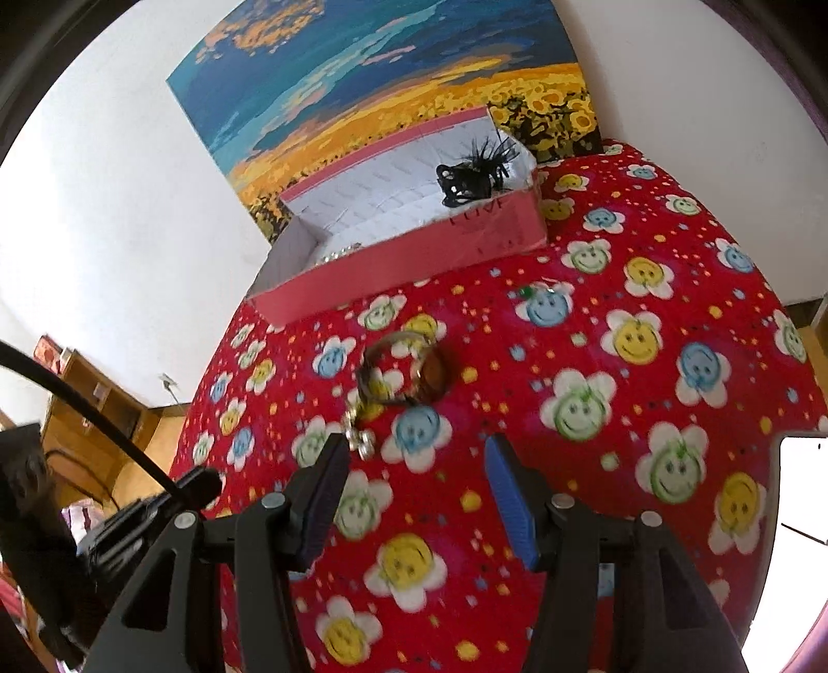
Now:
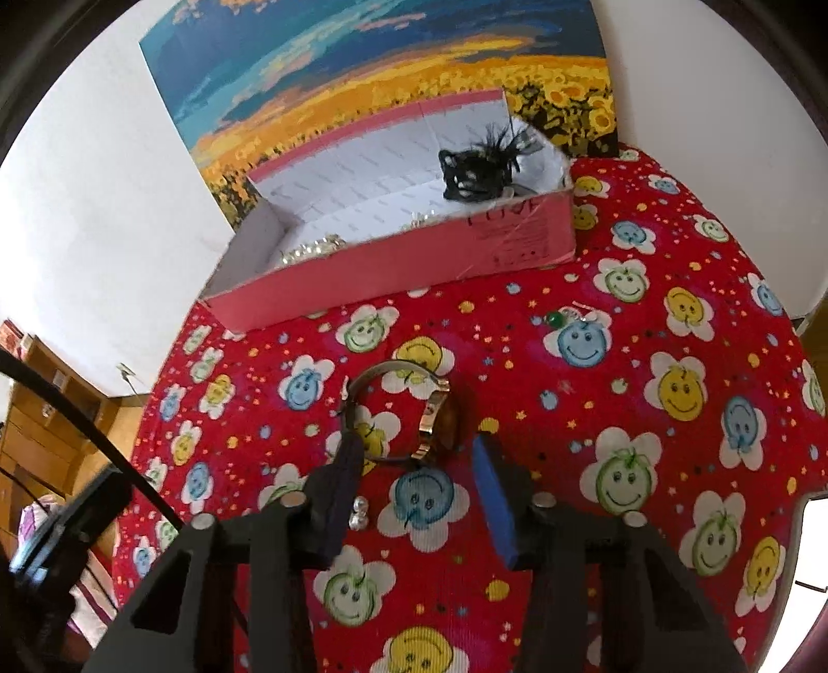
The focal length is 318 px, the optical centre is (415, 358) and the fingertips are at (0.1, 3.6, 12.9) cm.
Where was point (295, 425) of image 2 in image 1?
[324, 389]
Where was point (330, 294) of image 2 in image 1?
[352, 288]
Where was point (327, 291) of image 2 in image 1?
[350, 286]
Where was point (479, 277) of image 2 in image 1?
[469, 266]
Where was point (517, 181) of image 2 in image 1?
[506, 185]
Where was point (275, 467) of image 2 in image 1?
[307, 421]
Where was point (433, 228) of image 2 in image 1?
[425, 229]
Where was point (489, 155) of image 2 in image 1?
[476, 165]
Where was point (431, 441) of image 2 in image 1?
[420, 382]
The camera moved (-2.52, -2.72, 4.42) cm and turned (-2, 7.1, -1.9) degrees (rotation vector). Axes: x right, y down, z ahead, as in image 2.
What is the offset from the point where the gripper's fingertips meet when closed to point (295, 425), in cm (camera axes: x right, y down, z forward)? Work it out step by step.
In image 1: (324, 389)
Lens distortion: too large to triangulate
Estimated depth ≈ 17.4 cm
Right of the camera ≈ -7.0 cm
Down from the camera ≈ 3.9 cm
From the fingertips = (right, down, depth) - fingertips = (-7.0, 3.9, 17.4) - (0.1, 3.6, 12.9) = (-7.1, 0.3, 4.5) cm
Would closing now pinch that exact spot? no
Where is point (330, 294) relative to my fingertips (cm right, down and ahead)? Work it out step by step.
In image 1: (352, 288)
Lens distortion: small
With the camera's turn undone = (352, 288) rotated by (2, -7.1, 1.9) degrees = (312, 271)
Shift in y = 271 - 294 = -23 px
Pixels from centre = 271 - 358 = -87 px
Depth = (focal length * move down - pixels from centre * move ahead) / shift = (318 * (-2.72) - (-87) * 4.42) / (-23) = (-864.96 - (-384.54)) / (-23) = -480.42 / (-23) = 20.9 cm
Right of the camera ≈ -5.8 cm
Down from the camera ≈ -4.4 cm
From the fingertips = (right, down, depth) - fingertips = (-5.8, -4.4, 20.9) - (0.1, 3.6, 12.9) = (-5.9, -8.0, 8.0) cm
Would closing now pinch that exact spot? no
